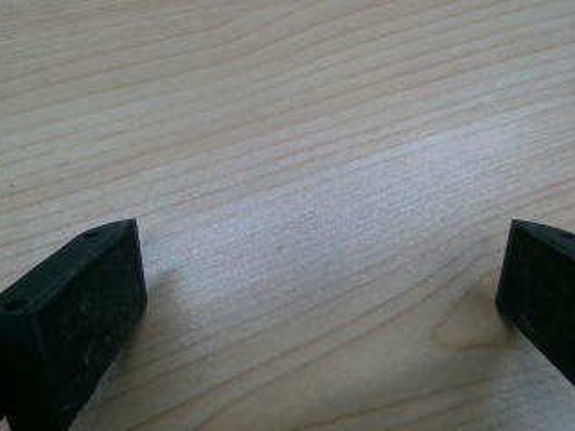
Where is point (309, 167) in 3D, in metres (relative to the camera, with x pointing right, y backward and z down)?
(0.007, -0.120, -0.015)

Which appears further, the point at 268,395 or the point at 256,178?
the point at 256,178

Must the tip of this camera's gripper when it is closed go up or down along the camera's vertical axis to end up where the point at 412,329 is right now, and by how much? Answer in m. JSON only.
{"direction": "down", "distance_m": 0.021}

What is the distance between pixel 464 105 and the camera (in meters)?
0.132

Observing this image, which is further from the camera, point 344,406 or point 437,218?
point 437,218

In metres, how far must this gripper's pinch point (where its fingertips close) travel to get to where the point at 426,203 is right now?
0.035

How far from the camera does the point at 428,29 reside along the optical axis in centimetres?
14.8

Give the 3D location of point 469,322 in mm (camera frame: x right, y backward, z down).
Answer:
(47, -100, 27)

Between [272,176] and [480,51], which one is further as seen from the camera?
[480,51]

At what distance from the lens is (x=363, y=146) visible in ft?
0.406

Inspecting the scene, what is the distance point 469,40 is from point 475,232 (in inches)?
3.14

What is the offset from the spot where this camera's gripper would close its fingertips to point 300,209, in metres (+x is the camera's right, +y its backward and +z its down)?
(-0.004, 0.000, -0.009)

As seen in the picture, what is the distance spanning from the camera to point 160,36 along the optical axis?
0.474ft

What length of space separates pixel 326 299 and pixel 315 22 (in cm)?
10.7

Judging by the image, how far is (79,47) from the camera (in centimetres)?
14.2

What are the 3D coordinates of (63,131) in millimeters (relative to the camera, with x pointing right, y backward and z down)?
(-73, -125, -27)

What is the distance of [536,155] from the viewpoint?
123mm

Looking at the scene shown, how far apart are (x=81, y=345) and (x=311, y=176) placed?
0.248ft

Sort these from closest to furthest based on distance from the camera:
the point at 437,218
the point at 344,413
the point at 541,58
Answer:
the point at 344,413
the point at 437,218
the point at 541,58

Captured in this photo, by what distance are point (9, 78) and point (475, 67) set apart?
0.165 meters

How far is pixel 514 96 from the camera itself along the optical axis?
5.27 inches

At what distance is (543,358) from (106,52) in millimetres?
166

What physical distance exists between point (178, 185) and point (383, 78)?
3.13 inches

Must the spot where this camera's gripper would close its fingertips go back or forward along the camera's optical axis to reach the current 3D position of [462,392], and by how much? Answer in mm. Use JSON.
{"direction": "back", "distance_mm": 21}

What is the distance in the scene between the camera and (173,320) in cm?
9.9

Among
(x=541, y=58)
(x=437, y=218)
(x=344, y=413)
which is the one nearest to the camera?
(x=344, y=413)

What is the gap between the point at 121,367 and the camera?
0.094 m
